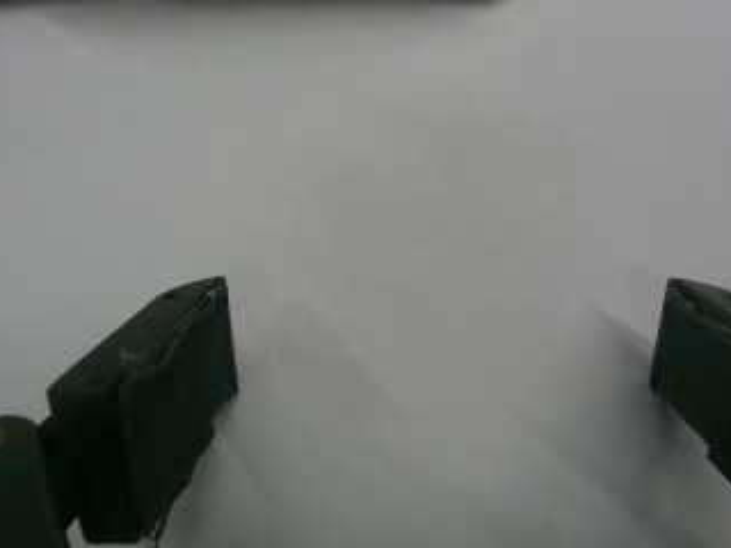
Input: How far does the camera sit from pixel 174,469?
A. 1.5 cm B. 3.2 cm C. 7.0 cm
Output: C.
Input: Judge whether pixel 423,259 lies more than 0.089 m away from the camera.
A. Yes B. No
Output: A.
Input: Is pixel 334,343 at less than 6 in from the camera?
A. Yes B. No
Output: A.
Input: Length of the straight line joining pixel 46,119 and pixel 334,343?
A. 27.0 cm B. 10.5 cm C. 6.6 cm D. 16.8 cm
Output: B.
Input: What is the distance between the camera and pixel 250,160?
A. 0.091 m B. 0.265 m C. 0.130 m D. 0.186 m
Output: C.
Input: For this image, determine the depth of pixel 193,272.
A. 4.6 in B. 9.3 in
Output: A.
